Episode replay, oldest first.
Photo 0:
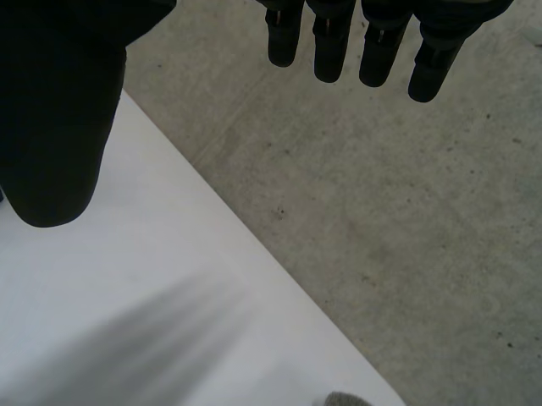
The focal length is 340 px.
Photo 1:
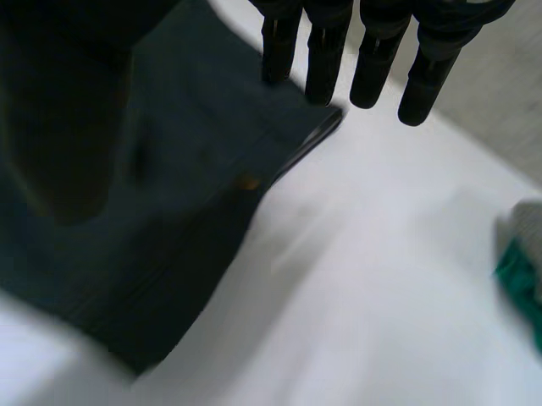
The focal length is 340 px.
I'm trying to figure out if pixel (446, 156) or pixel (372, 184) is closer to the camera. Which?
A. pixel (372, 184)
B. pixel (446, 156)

A. pixel (372, 184)

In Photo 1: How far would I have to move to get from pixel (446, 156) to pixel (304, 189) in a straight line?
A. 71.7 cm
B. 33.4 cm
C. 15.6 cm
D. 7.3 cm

B. 33.4 cm

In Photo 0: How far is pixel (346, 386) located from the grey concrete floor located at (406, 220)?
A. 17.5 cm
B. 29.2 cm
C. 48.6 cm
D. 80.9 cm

B. 29.2 cm

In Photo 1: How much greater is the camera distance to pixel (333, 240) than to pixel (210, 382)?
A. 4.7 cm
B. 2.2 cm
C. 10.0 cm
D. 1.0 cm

C. 10.0 cm

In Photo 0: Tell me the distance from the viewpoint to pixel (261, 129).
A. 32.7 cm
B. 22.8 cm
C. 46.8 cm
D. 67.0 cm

D. 67.0 cm

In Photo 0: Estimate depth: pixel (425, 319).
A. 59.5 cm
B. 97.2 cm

A. 59.5 cm

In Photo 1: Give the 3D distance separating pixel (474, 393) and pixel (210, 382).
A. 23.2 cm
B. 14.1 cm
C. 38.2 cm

A. 23.2 cm

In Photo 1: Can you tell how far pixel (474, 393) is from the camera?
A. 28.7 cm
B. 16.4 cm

A. 28.7 cm

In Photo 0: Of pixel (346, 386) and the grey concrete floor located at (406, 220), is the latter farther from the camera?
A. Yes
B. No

A. Yes

